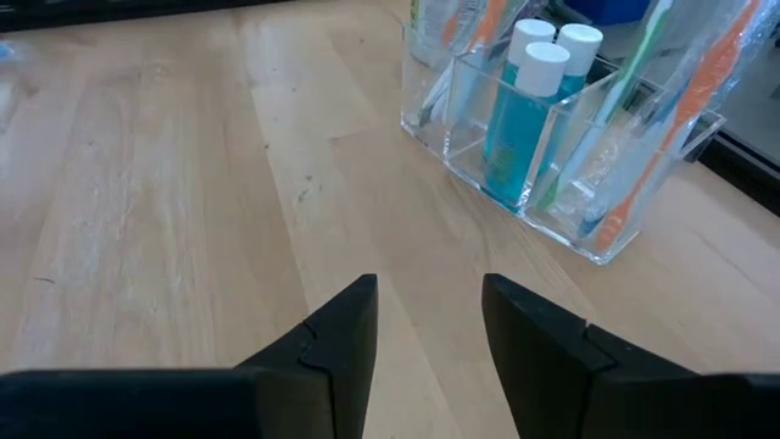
Left or right of the gripper: the toothbrush at column 719, row 61?
Answer:
right
how much do i slide the jaws over and up or down so they're lined up on the white cap at column 540, row 74
No need to be exact.
Answer:
right: 0.06 m; up: 0.06 m
how far do the fingers have to go forward to get to the toothbrush at column 719, row 61
No need to be exact.
Answer:
0.09 m
Tell me the distance between the camera and the white cap at column 540, row 74. No need to be exact.
Answer:
0.20 m
How much do I need to move up or down, in my own frame, to center the gripper on the toothbrush at column 719, row 61? No need to be exact.
Answer:
up: 0.06 m
